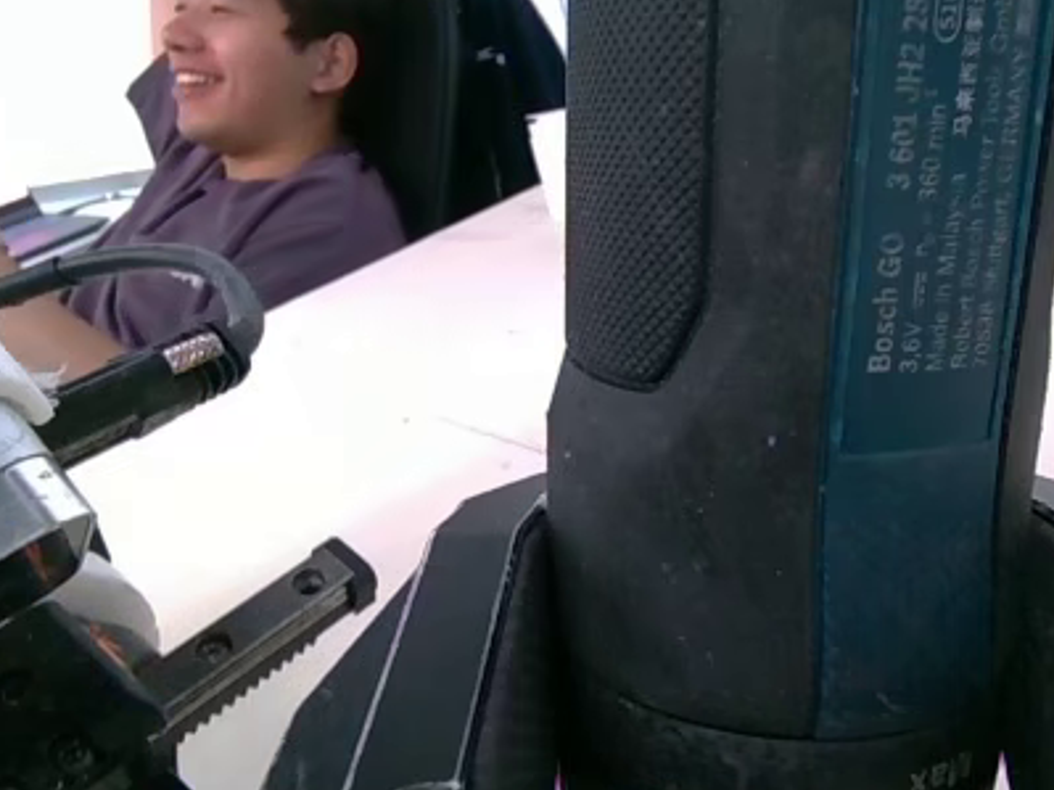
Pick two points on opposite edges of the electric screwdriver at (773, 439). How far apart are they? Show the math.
Actual span: about 3.5 cm
Edges: (549, 431), (1032, 449)
Apparent span = sqrt((1032 - 549)^2 + (449 - 431)^2) = 483 px
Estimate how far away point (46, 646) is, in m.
0.137
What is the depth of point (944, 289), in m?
0.064
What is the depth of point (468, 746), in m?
0.061
